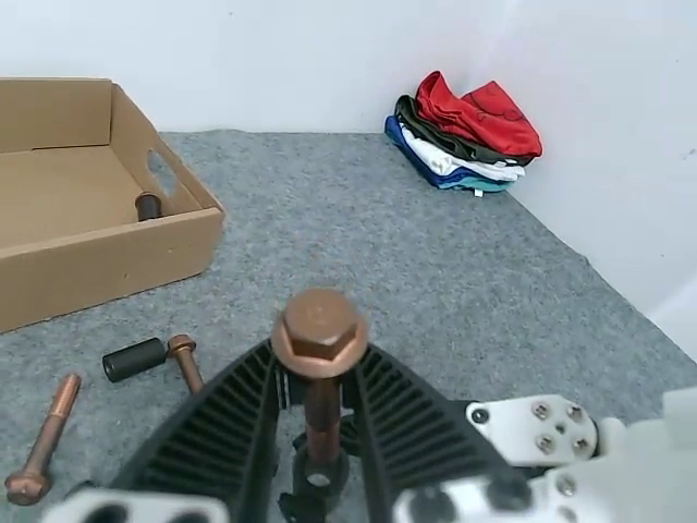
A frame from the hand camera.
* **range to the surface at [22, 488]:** 8.5 inches
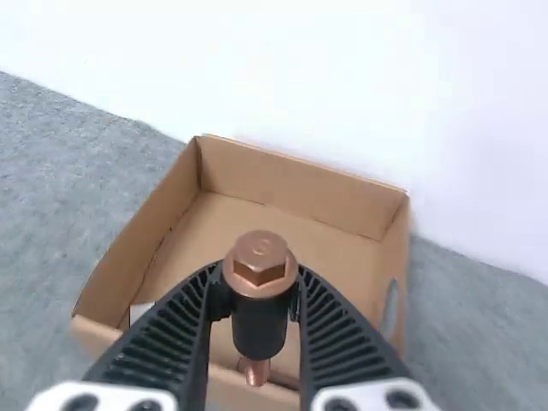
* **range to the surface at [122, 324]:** 11.3 inches
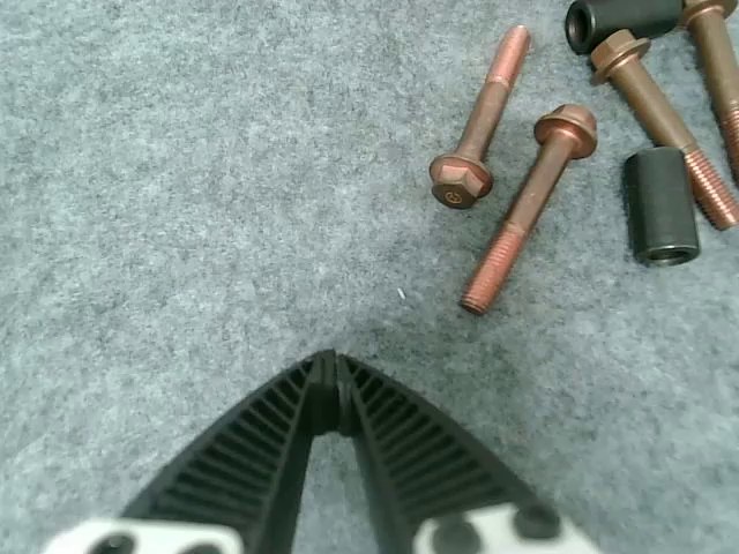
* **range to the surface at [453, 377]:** 5.3 inches
